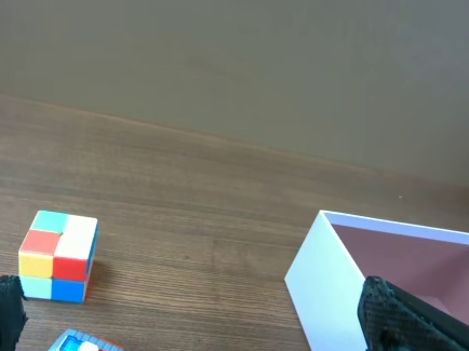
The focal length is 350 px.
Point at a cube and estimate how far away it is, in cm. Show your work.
Position in the image: (58, 244)
Edges: (48, 298), (62, 213)
Apparent size = sqrt((62 - 48)^2 + (298 - 213)^2) = 86 px
Real size ≈ 6.7 cm
Distance = focal length * real size / apparent size = 350 * 6.7 / 86 = 27.3 cm
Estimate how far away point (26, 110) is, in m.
0.546
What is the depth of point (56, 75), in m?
0.567
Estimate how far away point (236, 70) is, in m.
0.571
